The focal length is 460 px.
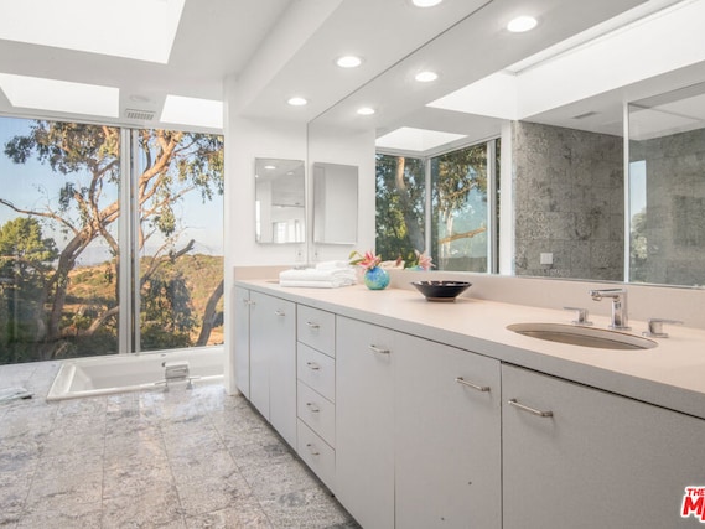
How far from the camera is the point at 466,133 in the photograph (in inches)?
79.9

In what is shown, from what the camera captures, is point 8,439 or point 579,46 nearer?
point 579,46

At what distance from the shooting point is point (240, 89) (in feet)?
10.5

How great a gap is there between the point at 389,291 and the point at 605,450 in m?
1.68

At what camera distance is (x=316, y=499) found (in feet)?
6.21

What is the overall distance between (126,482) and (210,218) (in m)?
2.91

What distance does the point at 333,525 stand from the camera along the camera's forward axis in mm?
1711

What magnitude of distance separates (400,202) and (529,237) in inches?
33.5

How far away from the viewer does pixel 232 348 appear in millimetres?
3340

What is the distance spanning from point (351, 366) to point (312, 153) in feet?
7.30

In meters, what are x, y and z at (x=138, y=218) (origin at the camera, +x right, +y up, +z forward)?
(-2.03, 0.43, 4.29)

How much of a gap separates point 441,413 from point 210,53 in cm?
264

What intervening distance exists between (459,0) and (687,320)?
4.53 feet

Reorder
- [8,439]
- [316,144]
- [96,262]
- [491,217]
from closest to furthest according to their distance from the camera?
[491,217] < [8,439] < [316,144] < [96,262]

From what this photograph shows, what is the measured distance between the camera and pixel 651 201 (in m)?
1.36

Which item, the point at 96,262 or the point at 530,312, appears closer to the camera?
the point at 530,312

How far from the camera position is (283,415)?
234 cm

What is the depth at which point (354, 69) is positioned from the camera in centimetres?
249

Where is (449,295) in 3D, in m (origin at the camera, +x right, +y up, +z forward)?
(0.41, -0.13, 1.95)

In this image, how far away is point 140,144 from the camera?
430cm

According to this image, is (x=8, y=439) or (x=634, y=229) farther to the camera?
(x=8, y=439)

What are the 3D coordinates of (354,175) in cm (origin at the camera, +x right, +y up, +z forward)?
(1, 58, 298)

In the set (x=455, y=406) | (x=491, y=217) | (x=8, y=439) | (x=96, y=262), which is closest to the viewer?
(x=455, y=406)
